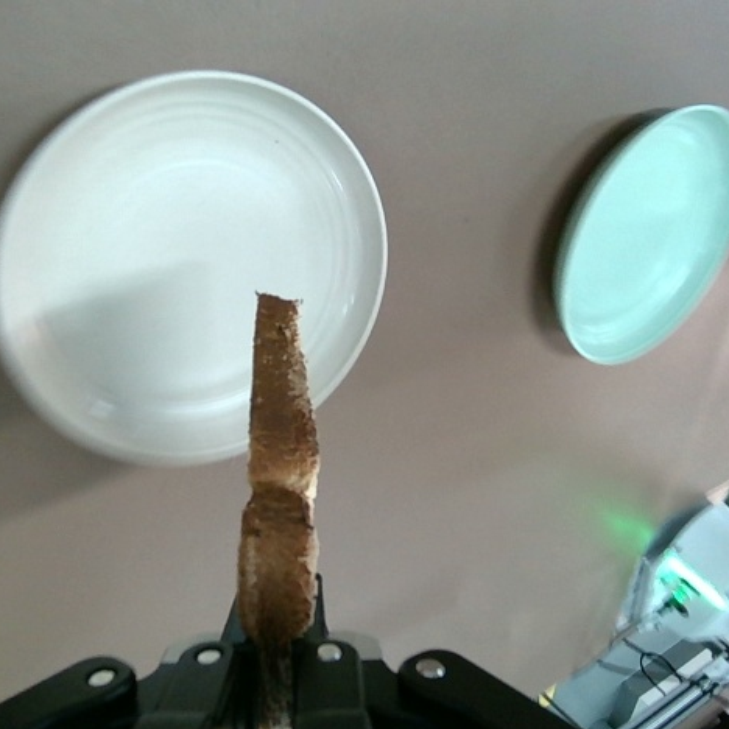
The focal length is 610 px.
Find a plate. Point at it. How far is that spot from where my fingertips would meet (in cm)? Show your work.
Where the fingertips would meet: at (283, 608), depth ≈ 16.4 cm
Plate: at (197, 190), depth ≈ 28.7 cm
Ahead = object depth - fingertip depth = 28.7 - 16.4 = 12.3 cm
Right of the fingertips ≈ -4.9 cm
Down from the fingertips ≈ -15.3 cm
Distance = sqrt(ahead^2 + right^2 + down^2) = sqrt(12.3^2 + (-4.9)^2 + (-15.3)^2) = 20.2 cm
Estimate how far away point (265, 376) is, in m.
0.167
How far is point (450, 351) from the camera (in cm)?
43.8
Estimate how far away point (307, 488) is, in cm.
14.2
